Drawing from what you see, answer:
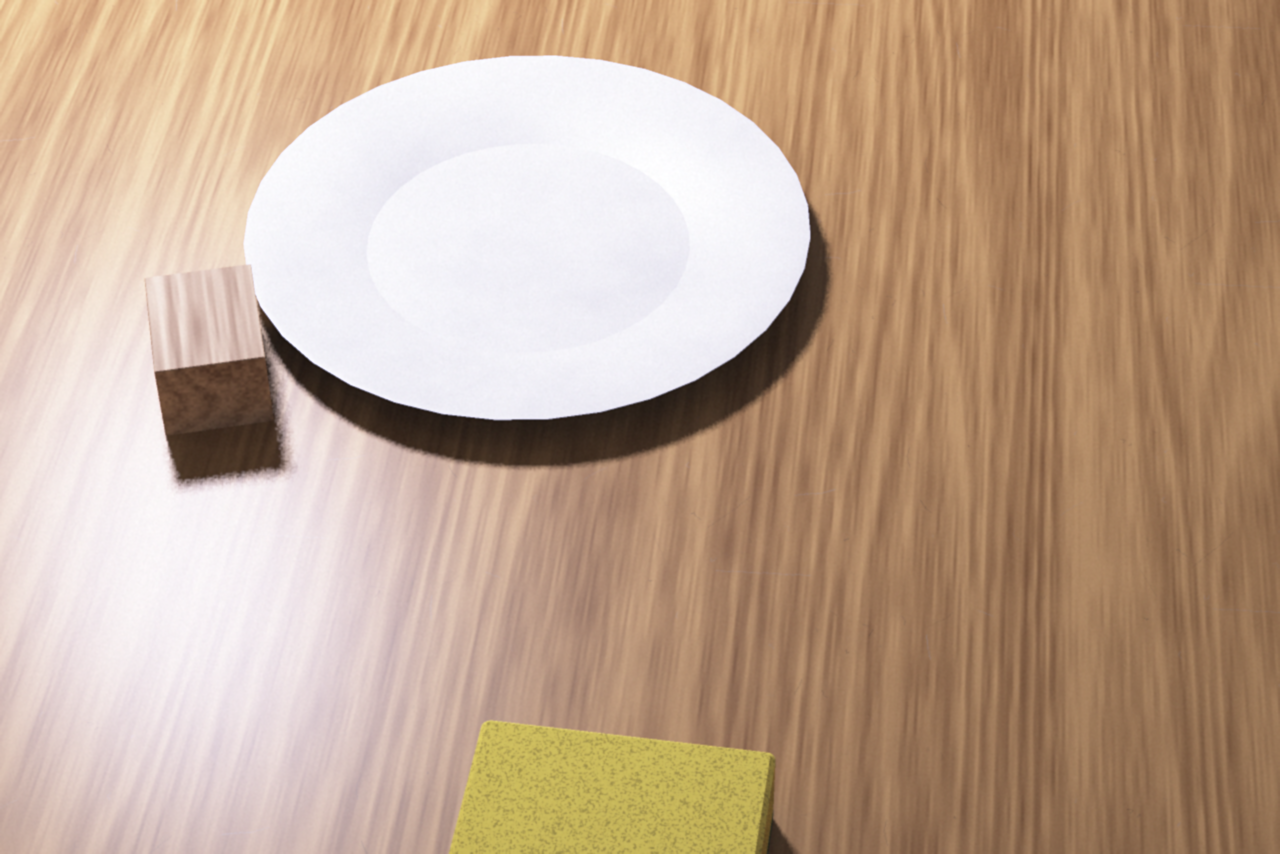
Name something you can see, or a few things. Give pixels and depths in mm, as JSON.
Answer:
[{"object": "block", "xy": [208, 349], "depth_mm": 1131}]

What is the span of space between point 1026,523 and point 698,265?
20.2cm

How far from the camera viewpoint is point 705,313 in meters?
1.184

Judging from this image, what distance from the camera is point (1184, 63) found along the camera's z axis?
1.328 m

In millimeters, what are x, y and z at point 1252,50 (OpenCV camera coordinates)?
(298, -183, 1336)

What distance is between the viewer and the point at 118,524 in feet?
3.644

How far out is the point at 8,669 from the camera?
1.055m

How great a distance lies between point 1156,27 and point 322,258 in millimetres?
435

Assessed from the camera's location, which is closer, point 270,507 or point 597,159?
point 270,507

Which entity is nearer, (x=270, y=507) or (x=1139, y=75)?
(x=270, y=507)

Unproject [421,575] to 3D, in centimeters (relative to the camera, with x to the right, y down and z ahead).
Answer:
(-8.7, 5.9, 108.9)

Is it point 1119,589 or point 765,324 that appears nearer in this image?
point 1119,589

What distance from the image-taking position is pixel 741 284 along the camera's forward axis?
1.196 meters

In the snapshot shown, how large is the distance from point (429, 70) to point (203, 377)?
24.3 centimetres

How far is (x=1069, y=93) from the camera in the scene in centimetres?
131.2

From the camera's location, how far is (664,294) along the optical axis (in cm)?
120.3

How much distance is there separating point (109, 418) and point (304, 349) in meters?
0.087

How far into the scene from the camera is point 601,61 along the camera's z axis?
130.8 centimetres
